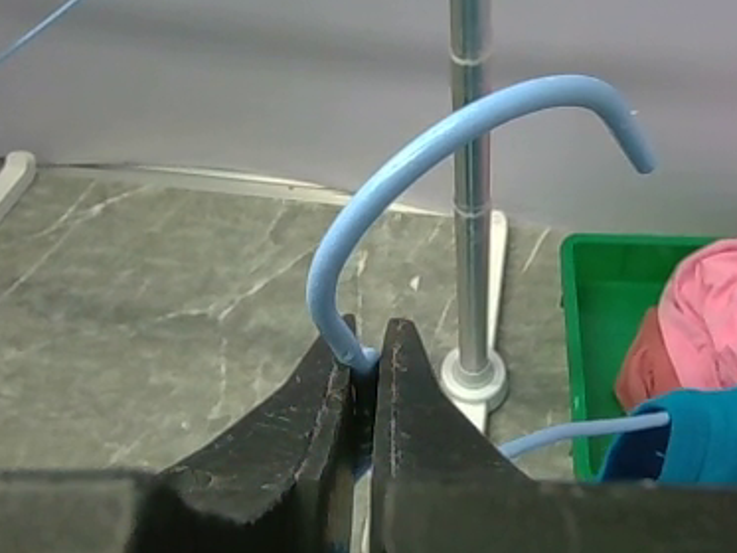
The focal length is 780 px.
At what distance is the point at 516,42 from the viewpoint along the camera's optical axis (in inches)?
25.42

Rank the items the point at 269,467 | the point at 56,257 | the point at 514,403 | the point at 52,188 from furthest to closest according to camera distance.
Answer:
the point at 52,188 → the point at 56,257 → the point at 514,403 → the point at 269,467

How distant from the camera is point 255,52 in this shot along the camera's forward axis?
2.423ft

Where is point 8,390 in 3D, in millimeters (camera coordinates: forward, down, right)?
(745, 106, -337)

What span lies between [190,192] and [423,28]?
1.121 ft

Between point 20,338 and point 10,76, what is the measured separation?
28.2 cm

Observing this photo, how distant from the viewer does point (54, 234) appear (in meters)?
0.854

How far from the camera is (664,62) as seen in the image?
625 mm

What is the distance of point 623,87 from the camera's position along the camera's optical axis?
655 mm

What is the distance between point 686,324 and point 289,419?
2.115 feet

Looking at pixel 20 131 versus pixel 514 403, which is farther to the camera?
pixel 20 131

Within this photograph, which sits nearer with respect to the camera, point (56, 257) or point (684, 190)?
point (684, 190)

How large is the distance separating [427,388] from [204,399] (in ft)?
2.107

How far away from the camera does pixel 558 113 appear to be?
0.693 meters

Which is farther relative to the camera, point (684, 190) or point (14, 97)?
point (14, 97)

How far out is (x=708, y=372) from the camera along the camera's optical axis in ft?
2.117

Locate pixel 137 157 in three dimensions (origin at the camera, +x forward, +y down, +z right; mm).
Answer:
(900, -138, -266)

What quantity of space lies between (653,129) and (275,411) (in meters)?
0.661

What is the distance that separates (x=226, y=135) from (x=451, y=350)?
1.111 ft

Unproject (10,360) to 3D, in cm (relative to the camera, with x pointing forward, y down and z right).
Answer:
(76.5, 8.1, -34.5)

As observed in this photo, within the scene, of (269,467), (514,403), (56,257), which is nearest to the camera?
(269,467)

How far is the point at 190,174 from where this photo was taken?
0.889 meters

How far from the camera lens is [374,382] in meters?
0.114
